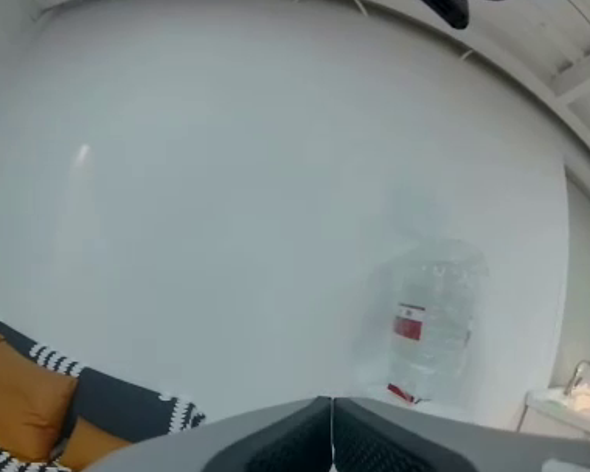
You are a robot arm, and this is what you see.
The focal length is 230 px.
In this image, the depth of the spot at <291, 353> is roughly 29.1 inches.
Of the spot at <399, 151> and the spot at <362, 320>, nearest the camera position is the spot at <362, 320>.
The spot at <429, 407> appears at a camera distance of 20.2 inches.
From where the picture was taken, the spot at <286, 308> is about 30.4 inches away.
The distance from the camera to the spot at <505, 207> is 35.8 inches.
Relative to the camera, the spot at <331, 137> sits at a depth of 36.1 inches.
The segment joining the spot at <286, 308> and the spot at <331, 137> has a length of 26.5 inches.
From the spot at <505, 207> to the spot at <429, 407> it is 40.2 inches.
